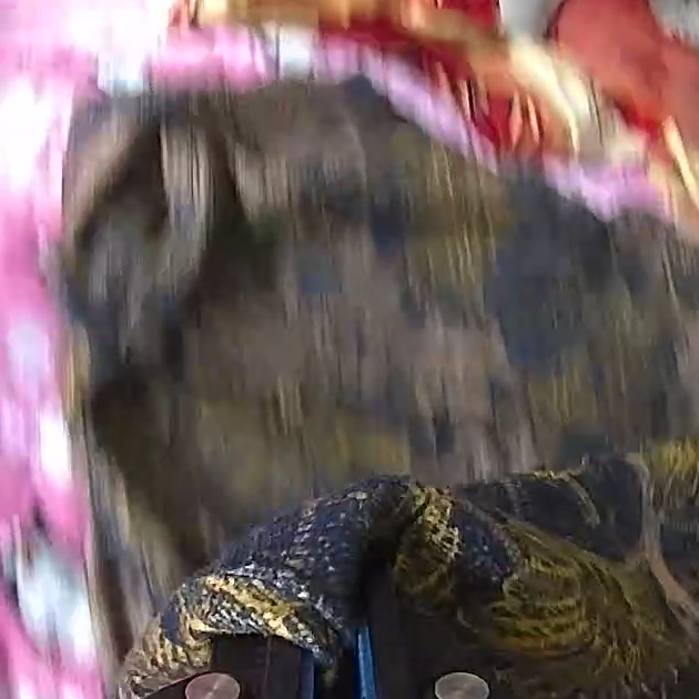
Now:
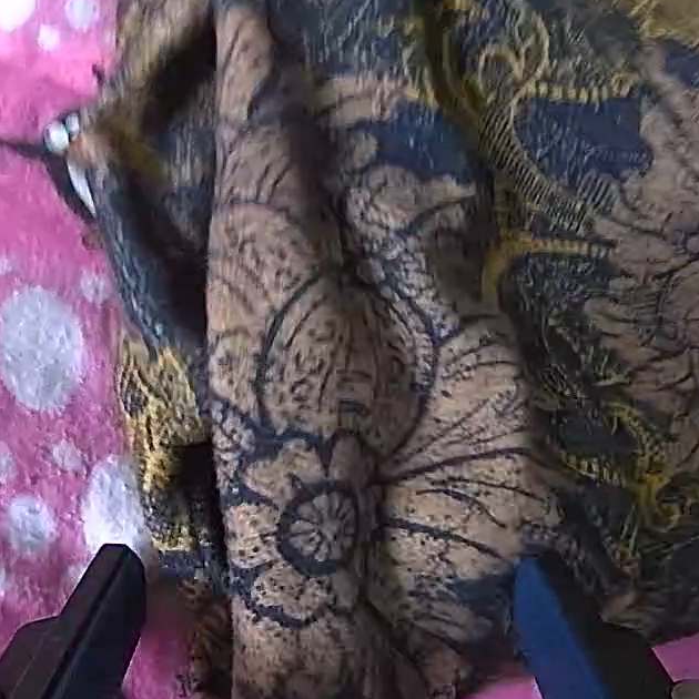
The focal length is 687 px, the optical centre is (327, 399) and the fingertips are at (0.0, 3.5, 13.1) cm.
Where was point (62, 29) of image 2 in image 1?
[49, 193]
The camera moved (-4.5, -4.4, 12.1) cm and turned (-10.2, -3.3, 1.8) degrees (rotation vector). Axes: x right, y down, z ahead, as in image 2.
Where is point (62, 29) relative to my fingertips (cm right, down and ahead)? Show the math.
Match in image 1: (49, 193)
Lens distortion: too large to triangulate
Depth by eye ≈ 14.9 cm
Right of the camera ≈ -6.8 cm
Down from the camera ≈ -9.5 cm
Offset = (right, down, depth) - fingertips = (-6.8, -9.5, 14.9) - (0.0, 3.5, 13.1) = (-6.8, -13.0, 1.8) cm
Between the fingers? no
